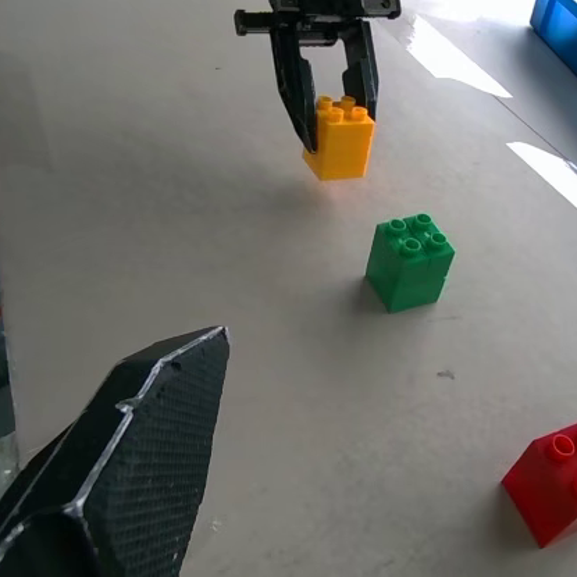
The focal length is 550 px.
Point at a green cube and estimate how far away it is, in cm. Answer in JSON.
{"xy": [408, 264], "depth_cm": 26.0}
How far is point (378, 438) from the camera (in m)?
0.232
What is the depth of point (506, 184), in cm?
37.3
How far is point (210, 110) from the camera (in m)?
0.381
